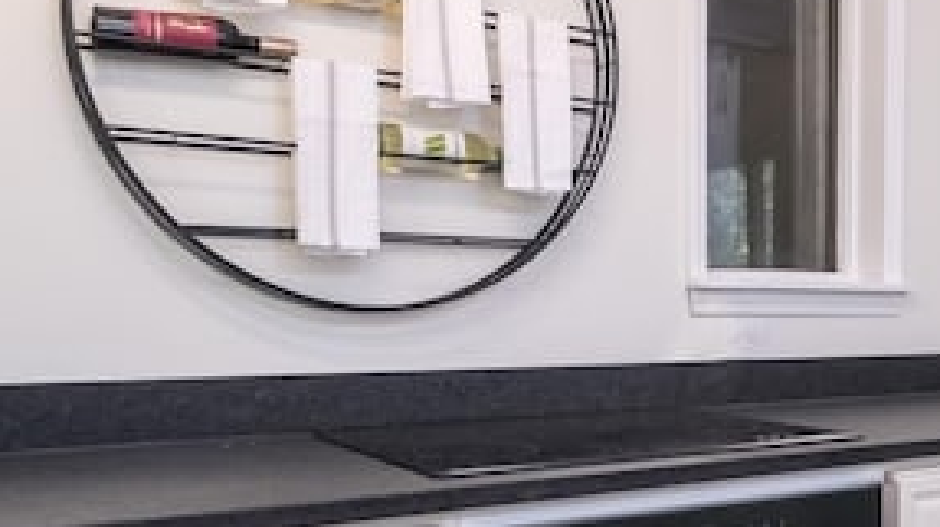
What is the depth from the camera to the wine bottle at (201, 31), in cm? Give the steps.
Opposite edges: (86, 27), (295, 46)
Real span across the line of sight ≈ 32.1 cm
Apparent span = sqrt((295 - 86)^2 + (46 - 27)^2) = 210 px
Focal length ≈ 970 px
Distance = focal length * real span / apparent span = 970 * 32.1 / 210 = 148.3 cm
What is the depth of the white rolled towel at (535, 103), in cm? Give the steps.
Opposite edges: (533, 14), (540, 195)
Real span across the line of sight ≈ 33.3 cm
Apparent span = sqrt((540 - 533)^2 + (195 - 14)^2) = 181 px
Distance = focal length * real span / apparent span = 970 * 33.3 / 181 = 178.5 cm
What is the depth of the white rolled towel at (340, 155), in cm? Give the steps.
Opposite edges: (336, 58), (335, 254)
Real span across the line of sight ≈ 32.1 cm
Apparent span = sqrt((336 - 335)^2 + (254 - 58)^2) = 196 px
Distance = focal length * real span / apparent span = 970 * 32.1 / 196 = 158.9 cm
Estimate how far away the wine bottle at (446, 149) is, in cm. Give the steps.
Opposite edges: (377, 143), (501, 155)
Real span across the line of sight ≈ 22.0 cm
Apparent span = sqrt((501 - 377)^2 + (155 - 143)^2) = 125 px
Distance = focal length * real span / apparent span = 970 * 22.0 / 125 = 170.7 cm
